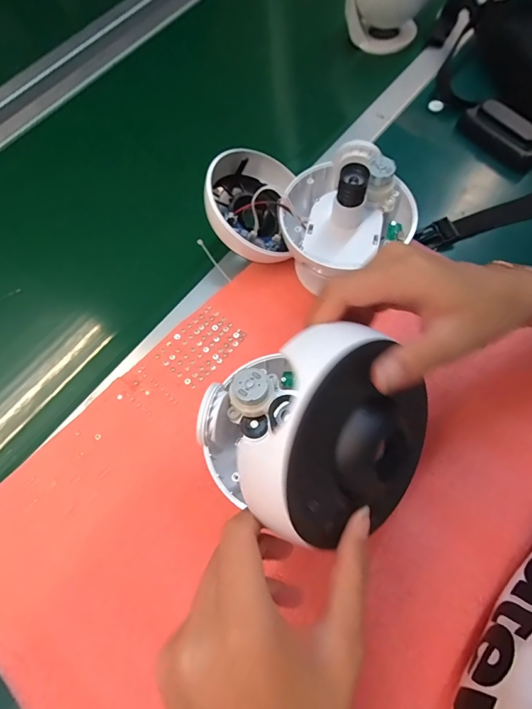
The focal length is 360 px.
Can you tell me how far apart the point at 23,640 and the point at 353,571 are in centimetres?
28.8

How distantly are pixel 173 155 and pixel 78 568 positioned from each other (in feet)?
4.550

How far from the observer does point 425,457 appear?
0.306 m

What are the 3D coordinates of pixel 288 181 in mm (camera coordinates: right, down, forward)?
(26, -190, 397)

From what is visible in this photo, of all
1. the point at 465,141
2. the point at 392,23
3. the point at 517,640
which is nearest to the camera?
the point at 517,640

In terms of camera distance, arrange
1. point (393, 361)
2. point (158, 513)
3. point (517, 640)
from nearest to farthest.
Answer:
1. point (393, 361)
2. point (517, 640)
3. point (158, 513)

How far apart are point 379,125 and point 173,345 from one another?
1.343ft

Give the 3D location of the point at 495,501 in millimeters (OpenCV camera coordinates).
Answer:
(189, 121, 285)

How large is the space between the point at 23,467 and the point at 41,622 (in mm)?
128

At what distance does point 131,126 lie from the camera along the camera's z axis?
1265 millimetres

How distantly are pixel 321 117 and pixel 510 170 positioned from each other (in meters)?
0.793

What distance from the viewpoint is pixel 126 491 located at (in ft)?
1.063

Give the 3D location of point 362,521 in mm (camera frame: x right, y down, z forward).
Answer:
(45, 78, 164)

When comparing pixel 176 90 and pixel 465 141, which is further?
pixel 176 90

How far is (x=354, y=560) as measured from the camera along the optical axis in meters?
0.158

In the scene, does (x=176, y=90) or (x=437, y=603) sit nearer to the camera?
(x=437, y=603)

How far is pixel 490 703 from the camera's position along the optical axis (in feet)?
0.580

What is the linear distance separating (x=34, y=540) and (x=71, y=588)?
0.052m

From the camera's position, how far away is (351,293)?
17.3cm

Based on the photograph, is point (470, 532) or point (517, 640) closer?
point (517, 640)

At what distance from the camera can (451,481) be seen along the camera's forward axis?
29.6 centimetres

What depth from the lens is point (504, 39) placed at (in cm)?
46.4

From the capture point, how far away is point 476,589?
260mm
